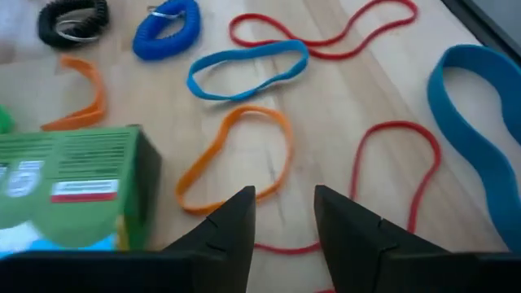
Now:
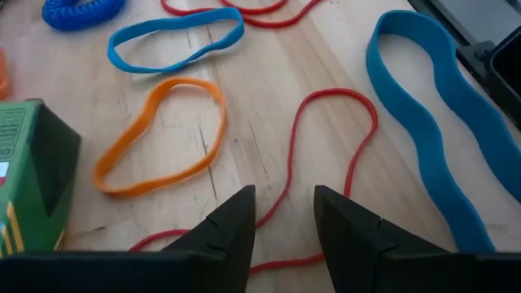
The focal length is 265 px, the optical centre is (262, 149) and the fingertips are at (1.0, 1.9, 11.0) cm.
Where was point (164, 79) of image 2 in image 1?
[235, 106]
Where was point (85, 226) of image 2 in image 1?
[166, 238]
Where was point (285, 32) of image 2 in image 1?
[346, 64]
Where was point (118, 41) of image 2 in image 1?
[194, 70]
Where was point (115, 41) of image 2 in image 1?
[192, 70]
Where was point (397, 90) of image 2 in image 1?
[460, 122]
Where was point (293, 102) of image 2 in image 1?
[355, 133]
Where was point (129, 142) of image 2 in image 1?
[204, 164]
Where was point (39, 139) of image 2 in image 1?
[138, 160]
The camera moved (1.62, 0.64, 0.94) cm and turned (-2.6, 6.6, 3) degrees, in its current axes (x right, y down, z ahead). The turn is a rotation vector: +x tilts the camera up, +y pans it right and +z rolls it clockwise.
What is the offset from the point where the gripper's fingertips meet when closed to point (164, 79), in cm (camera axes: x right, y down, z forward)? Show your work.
Same point in image 1: (235, 106)
Lens distortion: small
Without the rotation = (235, 106) rotated by (2.6, -6.6, -3) degrees = (201, 95)
Shift in x = 201 - 164 = 37 px
Pixels from centre = 201 - 262 = -61 px
Depth = (focal length · move right - pixels from centre · move ahead) / shift = (265 · 1.62 - (-61) · 0.94) / 37 = (429.3 - (-57.34)) / 37 = 486.64 / 37 = 13.2 cm
Right of the camera = (x - centre x) · depth / focal length = (164 - 262) · 13.2 / 265 = -4.9 cm
Down from the camera = (y - centre y) · depth / focal length = (79 - 149) · 13.2 / 265 = -3.5 cm
Offset = (right, down, depth) - fingertips = (-4.9, -3.5, 13.2) - (1.0, 1.9, 11.0) = (-5.9, -5.4, 2.2) cm
Between the fingers? no
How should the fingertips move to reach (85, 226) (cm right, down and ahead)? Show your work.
Same point in image 1: (166, 238)
Lens distortion: small
Without the rotation = (166, 238) rotated by (2.6, -6.6, -3) degrees = (136, 235)
Shift in x = 136 - 85 = 51 px
Pixels from centre = 136 - 262 = -126 px
Depth = (focal length · move right - pixels from centre · move ahead) / shift = (265 · 1.62 - (-126) · 0.94) / 51 = (429.3 - (-118.44)) / 51 = 547.74 / 51 = 10.7 cm
Right of the camera ≈ -7.3 cm
Down from the camera ≈ 3.2 cm
Offset = (right, down, depth) - fingertips = (-7.3, 3.2, 10.7) - (1.0, 1.9, 11.0) = (-8.3, 1.3, -0.3) cm
Between the fingers? no
